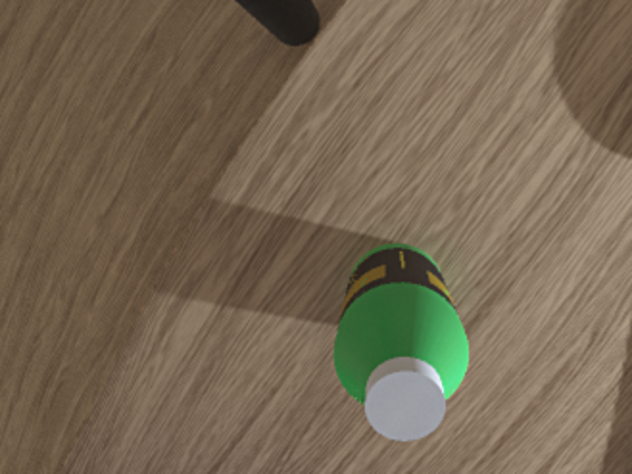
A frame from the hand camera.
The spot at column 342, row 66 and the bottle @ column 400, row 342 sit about 185mm from each other.
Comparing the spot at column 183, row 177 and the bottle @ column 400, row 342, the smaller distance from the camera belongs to the bottle @ column 400, row 342.
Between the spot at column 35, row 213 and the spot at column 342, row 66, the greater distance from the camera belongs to the spot at column 35, row 213.
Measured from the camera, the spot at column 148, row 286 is 1070mm away.
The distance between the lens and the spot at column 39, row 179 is 1060mm.
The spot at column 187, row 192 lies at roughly 1022mm from the camera.
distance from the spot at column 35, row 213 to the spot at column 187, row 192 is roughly 376mm
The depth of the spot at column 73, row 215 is 1064mm.
